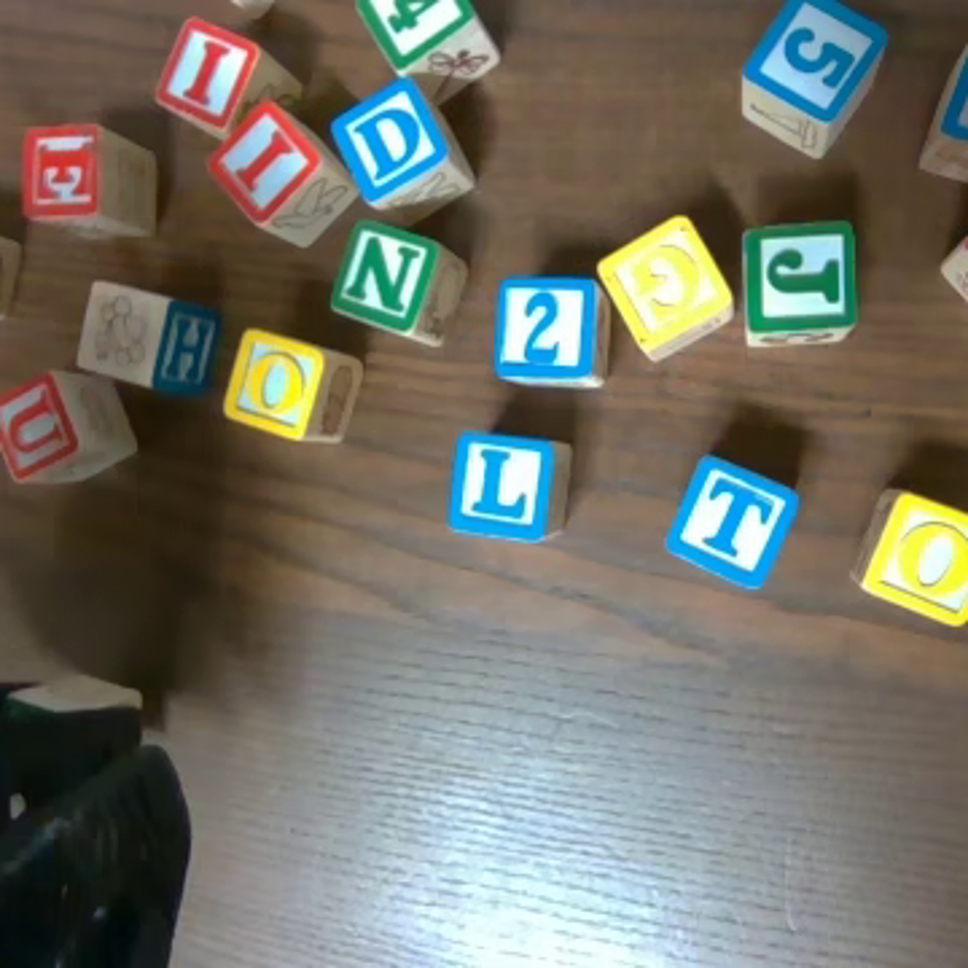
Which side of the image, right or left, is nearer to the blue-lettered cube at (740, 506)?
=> right
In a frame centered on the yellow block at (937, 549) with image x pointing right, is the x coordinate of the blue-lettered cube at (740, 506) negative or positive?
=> negative
